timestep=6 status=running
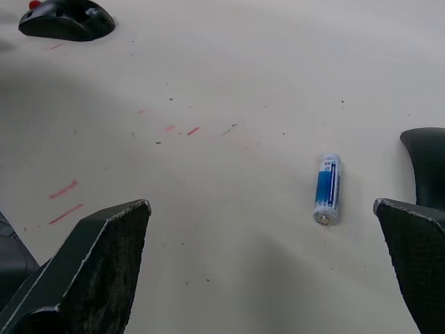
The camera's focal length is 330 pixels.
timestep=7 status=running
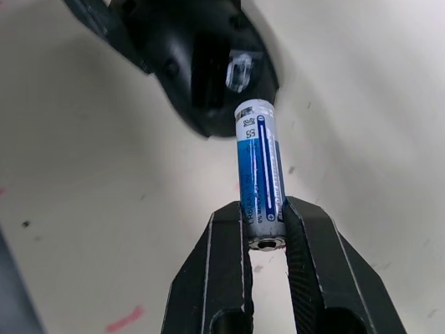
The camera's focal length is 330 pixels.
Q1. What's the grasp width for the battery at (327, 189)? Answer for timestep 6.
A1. 0.013 m

